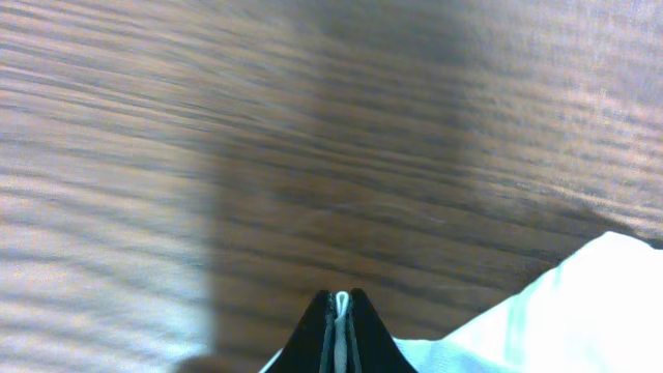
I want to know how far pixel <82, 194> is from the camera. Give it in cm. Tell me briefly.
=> About 10.6 centimeters from the camera.
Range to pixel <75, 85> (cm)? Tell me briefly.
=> Its depth is about 10.6 centimeters.
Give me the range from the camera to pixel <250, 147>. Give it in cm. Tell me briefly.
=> About 10.8 centimeters from the camera.
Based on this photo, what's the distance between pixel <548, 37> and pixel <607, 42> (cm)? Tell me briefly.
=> Best guess: 2.1 centimeters.
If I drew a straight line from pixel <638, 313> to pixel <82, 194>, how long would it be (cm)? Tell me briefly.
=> Just about 18.4 centimeters.
